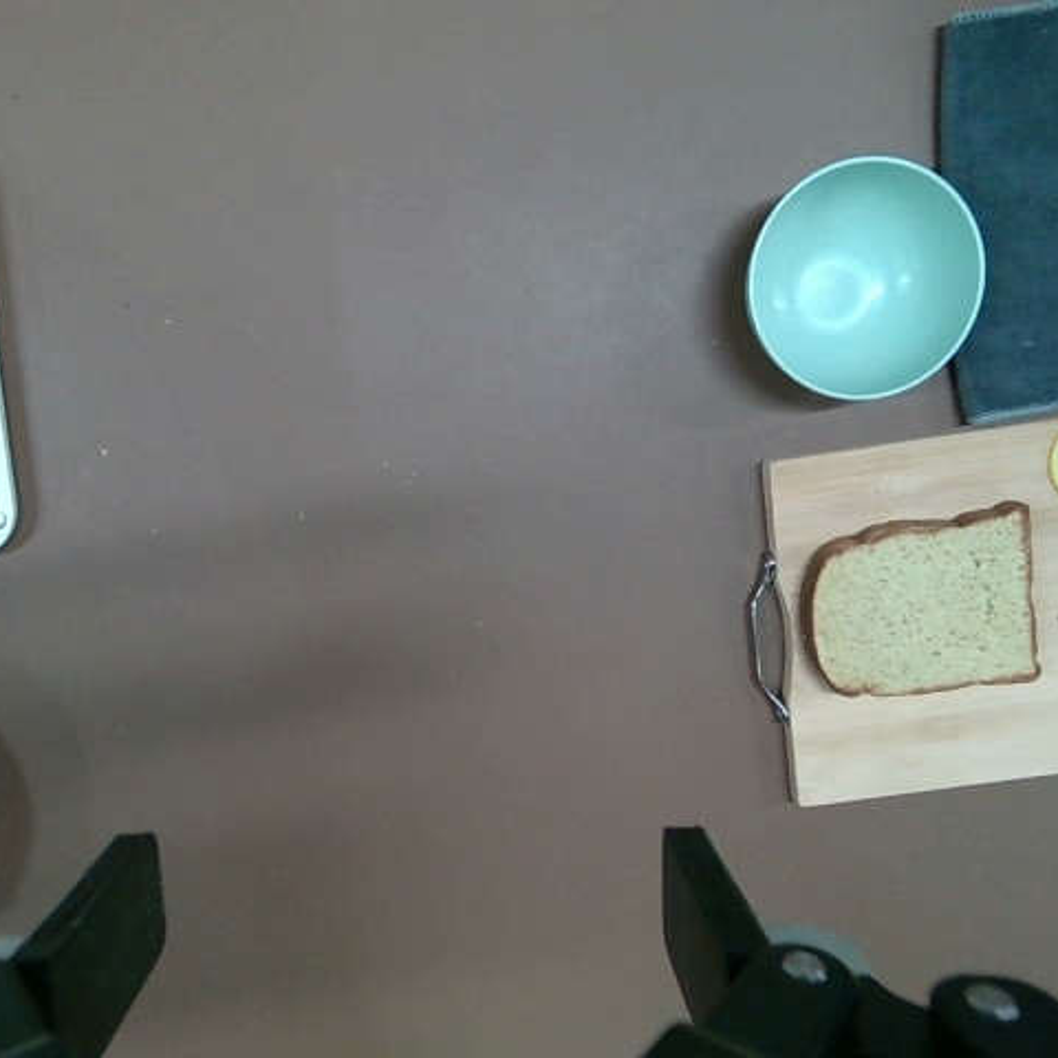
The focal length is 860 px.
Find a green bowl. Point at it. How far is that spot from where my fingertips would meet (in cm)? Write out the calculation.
Where the fingertips would meet: at (413, 843), depth ≈ 16.4 cm
Green bowl: at (865, 287), depth ≈ 51.7 cm
Ahead = object depth − fingertip depth = 51.7 − 16.4 = 35.3 cm
Right of the fingertips ≈ 25.2 cm
Down from the fingertips ≈ -20.9 cm
Total distance = √(ahead² + right² + down²) = √(35.3² + 25.2² + (-20.9)²) = 48.1 cm
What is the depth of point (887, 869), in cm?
58.4
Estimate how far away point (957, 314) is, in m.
0.484
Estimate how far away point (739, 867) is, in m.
0.586
